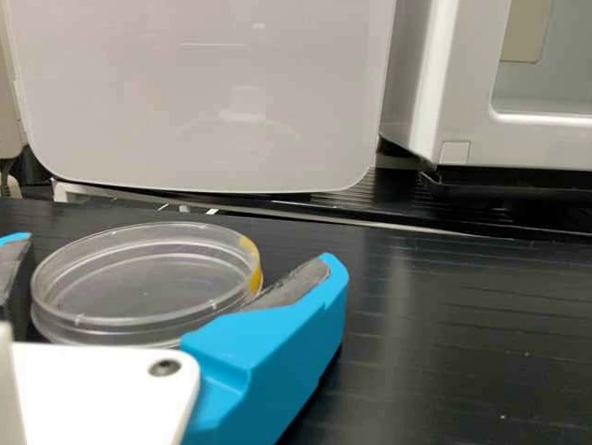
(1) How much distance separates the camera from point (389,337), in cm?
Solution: Around 17 centimetres.
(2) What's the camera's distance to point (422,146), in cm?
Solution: Around 31 centimetres.
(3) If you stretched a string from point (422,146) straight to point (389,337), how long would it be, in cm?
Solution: Around 18 centimetres.
